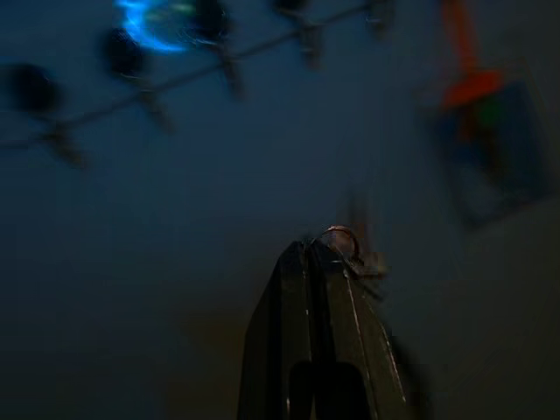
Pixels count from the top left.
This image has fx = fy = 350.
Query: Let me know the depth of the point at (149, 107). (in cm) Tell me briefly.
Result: The camera sees the point at (149, 107) at a depth of 14.6 centimeters.
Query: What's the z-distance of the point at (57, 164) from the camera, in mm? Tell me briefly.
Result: Seen from the camera, the point at (57, 164) lies at a depth of 141 millimeters.
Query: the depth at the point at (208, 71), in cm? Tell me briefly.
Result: The point at (208, 71) lies at roughly 15.0 centimeters from the camera.
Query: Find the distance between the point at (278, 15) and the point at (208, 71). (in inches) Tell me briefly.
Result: Straight-line distance, the point at (278, 15) to the point at (208, 71): 1.6 inches.
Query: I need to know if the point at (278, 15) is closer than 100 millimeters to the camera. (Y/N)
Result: N
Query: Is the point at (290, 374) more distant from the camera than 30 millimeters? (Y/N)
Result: Y
